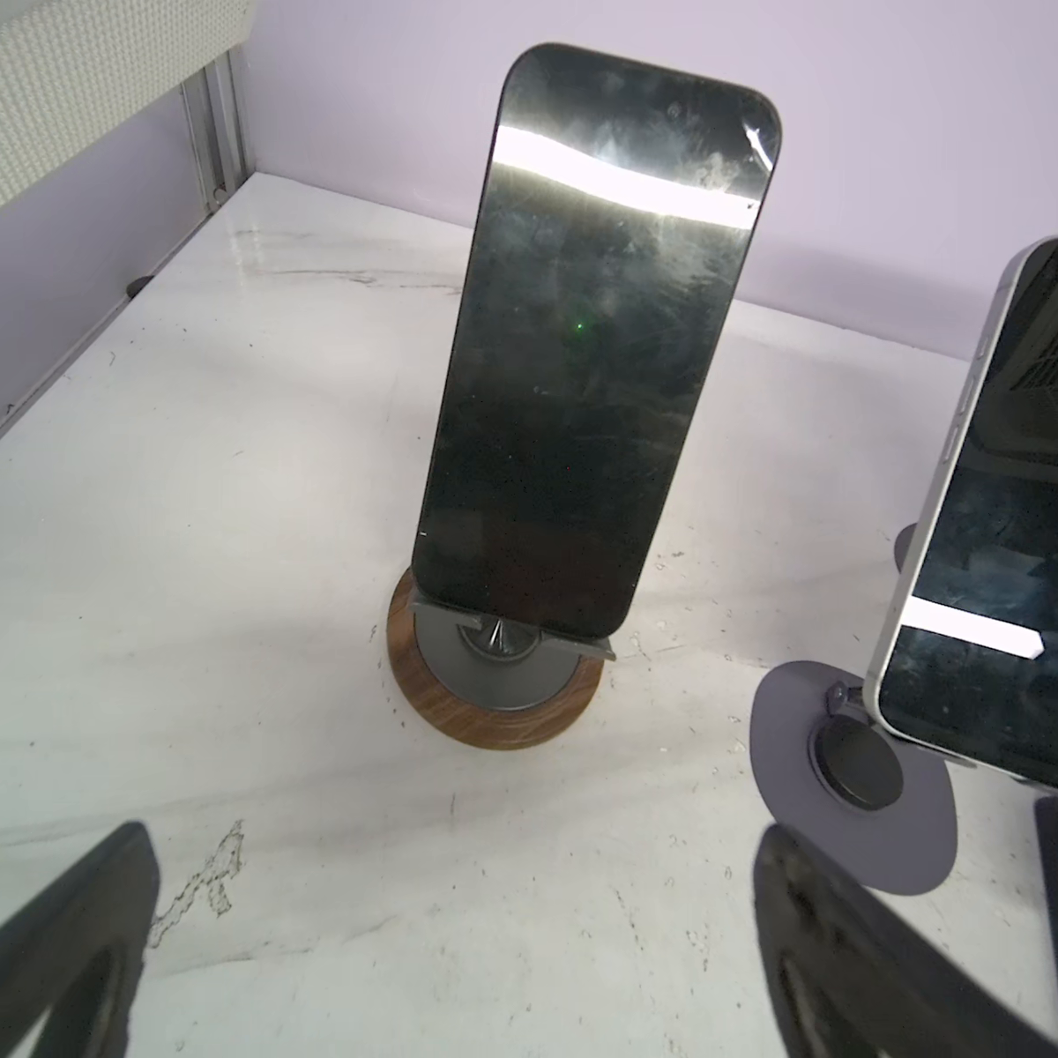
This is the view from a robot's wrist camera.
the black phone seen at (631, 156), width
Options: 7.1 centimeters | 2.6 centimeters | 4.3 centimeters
7.1 centimeters
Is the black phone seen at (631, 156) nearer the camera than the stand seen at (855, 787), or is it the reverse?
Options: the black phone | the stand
the black phone
